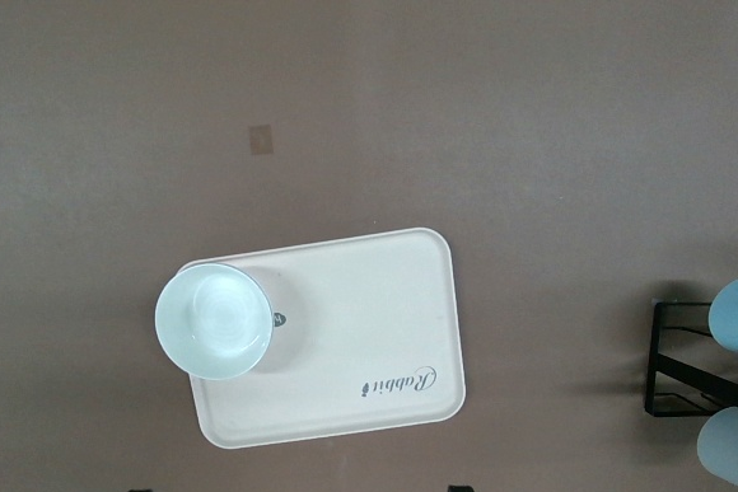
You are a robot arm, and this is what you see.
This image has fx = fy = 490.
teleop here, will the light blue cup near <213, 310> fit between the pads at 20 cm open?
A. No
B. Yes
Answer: B.
